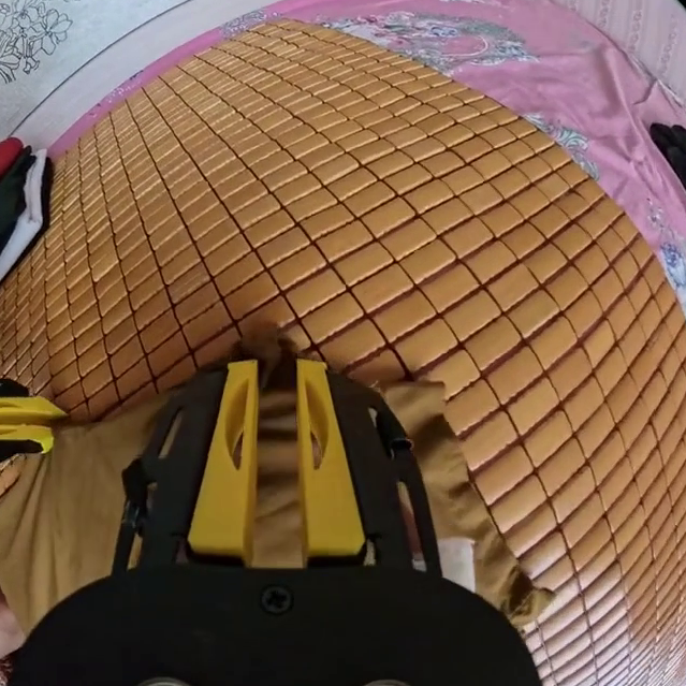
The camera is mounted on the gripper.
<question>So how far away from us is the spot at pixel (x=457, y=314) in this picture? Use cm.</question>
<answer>17.9 centimetres</answer>
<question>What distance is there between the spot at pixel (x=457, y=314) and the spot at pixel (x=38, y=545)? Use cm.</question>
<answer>39.7 centimetres</answer>
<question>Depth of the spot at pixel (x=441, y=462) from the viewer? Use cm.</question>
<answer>15.4 centimetres</answer>
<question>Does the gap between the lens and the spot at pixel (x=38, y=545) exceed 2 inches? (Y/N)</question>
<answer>Y</answer>
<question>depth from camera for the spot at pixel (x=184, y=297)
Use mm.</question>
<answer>198 millimetres</answer>
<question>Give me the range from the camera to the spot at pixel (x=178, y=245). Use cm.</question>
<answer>21.2 centimetres</answer>
